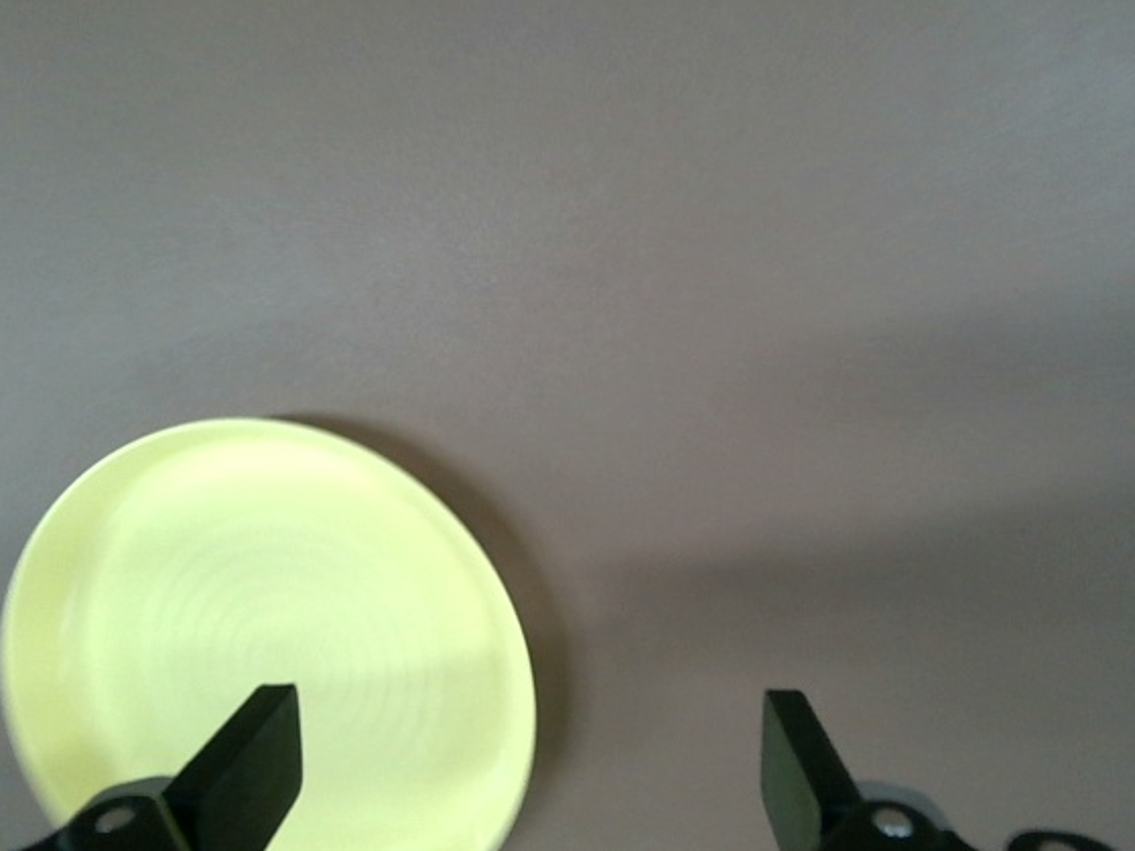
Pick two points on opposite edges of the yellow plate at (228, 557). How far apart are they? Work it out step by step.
True span ≈ 18.1 cm
Edge pixels: (1, 663), (528, 663)
Span in the image = 528 - 1 = 527 px
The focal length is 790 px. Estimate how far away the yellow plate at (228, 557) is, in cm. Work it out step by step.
Depth = focal length * true span / span in the image = 790 * 18.1 / 527 = 27.1 cm
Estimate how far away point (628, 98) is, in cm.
23.6
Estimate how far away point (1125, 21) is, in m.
0.220
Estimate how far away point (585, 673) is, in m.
0.262
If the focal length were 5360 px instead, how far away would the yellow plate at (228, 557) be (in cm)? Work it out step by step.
Depth = focal length * true span / span in the image = 5360 * 18.1 / 527 = 184.1 cm
